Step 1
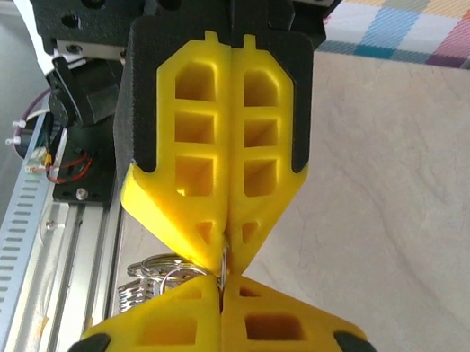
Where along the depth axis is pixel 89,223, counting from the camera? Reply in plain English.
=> Around 41.6 cm.
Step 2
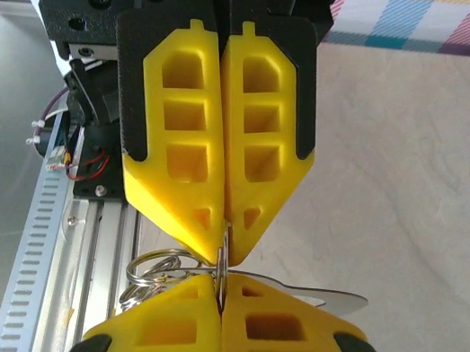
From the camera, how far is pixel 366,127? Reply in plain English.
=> Roughly 58.7 cm.
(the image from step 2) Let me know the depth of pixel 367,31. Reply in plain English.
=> About 74.3 cm from the camera.
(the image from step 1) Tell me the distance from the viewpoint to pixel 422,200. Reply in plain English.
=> Looks like 53.9 cm.
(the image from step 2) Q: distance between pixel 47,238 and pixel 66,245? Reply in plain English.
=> Estimated: 2.5 cm.
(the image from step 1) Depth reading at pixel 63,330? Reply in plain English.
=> The camera is 35.2 cm from pixel 63,330.
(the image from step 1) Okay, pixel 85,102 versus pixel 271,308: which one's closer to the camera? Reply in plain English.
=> Looks like pixel 271,308.
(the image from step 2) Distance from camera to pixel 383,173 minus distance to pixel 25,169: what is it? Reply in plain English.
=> About 9.8 cm.
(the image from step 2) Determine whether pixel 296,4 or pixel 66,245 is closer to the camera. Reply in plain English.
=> Pixel 296,4 is closer.
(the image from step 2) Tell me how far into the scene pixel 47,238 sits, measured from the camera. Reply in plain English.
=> Around 40.6 cm.
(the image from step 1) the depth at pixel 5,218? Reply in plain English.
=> 39.7 cm, roughly.
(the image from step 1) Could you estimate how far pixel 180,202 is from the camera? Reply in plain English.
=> Close to 8.9 cm.
